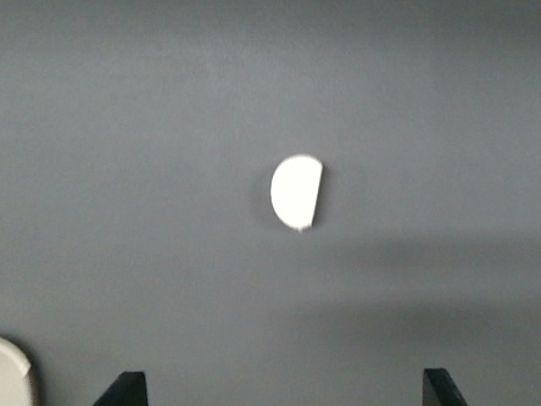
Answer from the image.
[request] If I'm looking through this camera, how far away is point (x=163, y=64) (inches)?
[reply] 18 inches.
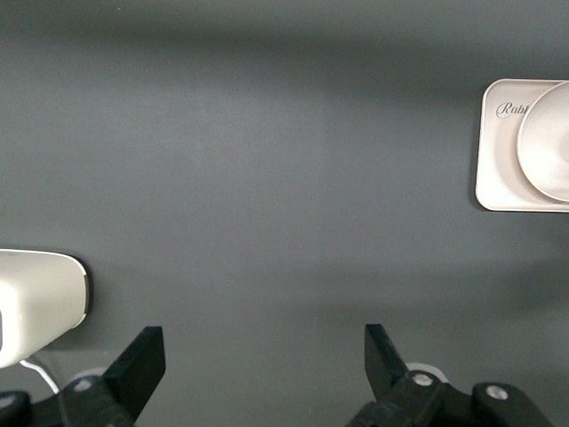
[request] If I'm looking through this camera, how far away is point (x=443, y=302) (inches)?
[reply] 24 inches.
